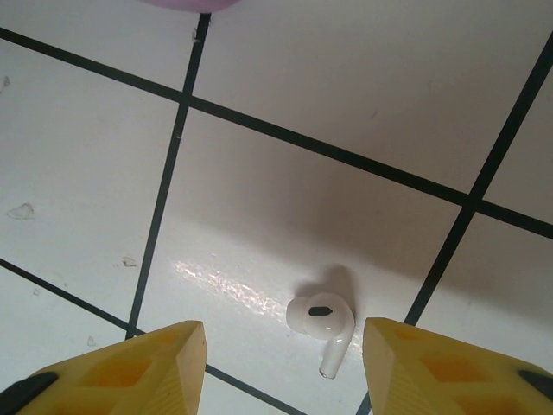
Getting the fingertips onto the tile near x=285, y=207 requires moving 0.001m to the right, 0.021m up and 0.038m forward.
